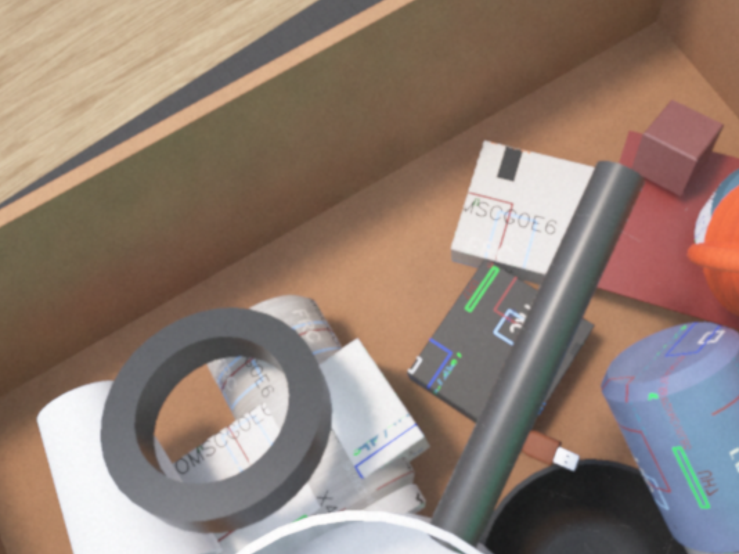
### The block at 676,147: less than 70 cm from camera?
Yes.

### camera to pixel 363,327 distance pls
Approx. 49.7 cm.

### Give me the difference in range between pixel 465,407 and pixel 129,468, the first being farther.
Approx. 9.9 cm.

### How far back from the lens is the cup at 108,518?
Approx. 35.7 cm.

### What is the depth value of pixel 393,143?
Approx. 49.3 cm.

### How far back from the lens is pixel 630,478?
Approx. 40.5 cm.

